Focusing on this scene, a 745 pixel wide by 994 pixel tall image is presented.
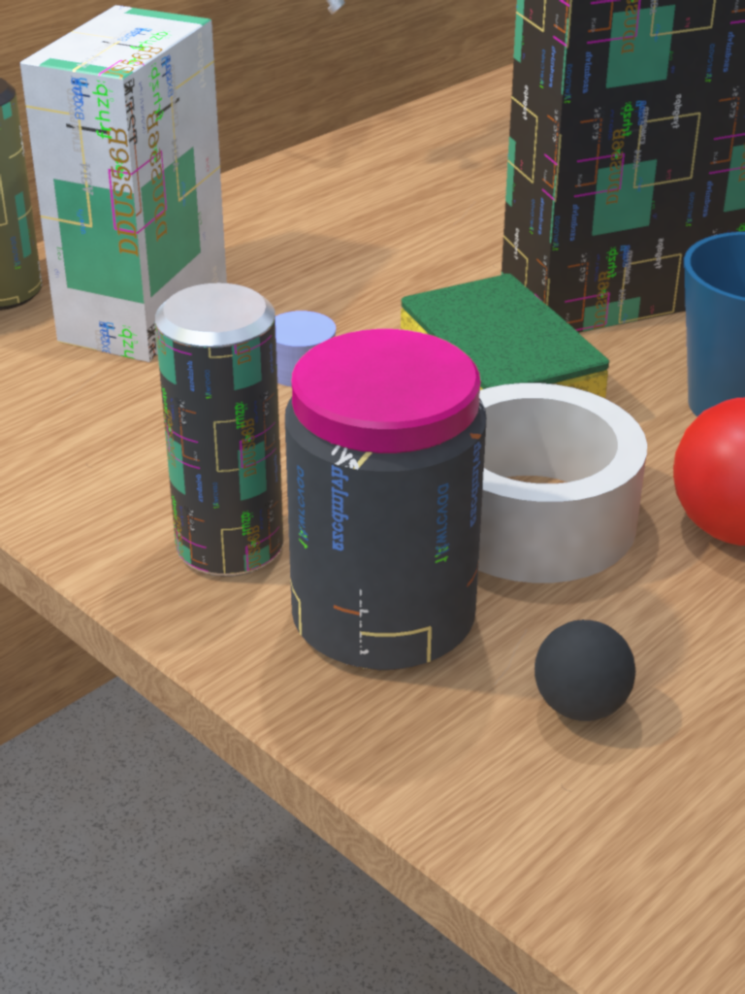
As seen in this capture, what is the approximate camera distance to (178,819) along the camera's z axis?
151.8cm

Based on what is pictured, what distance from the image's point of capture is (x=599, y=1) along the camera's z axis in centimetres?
80.8

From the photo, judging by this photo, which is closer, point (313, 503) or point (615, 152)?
point (313, 503)

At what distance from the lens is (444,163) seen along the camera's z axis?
1131mm

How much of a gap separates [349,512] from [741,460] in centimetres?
20.3

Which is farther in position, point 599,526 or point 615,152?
point 615,152

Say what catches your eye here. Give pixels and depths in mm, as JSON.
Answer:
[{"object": "ball", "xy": [585, 670], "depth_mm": 630}, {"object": "jar", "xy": [384, 497], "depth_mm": 620}]

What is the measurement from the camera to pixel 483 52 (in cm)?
168.5

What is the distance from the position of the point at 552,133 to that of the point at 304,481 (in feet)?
1.044

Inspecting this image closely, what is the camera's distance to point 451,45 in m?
1.642

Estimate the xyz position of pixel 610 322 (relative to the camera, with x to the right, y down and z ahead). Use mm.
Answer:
(145, -106, 932)

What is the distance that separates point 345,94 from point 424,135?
1.355 ft

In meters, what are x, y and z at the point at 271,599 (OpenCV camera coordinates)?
(-0.048, 0.048, 0.723)

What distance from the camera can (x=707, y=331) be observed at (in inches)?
31.84

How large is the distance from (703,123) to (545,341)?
0.162 meters

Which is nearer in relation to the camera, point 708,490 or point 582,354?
point 708,490

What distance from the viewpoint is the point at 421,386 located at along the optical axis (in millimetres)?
627

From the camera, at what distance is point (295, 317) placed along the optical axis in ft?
2.909
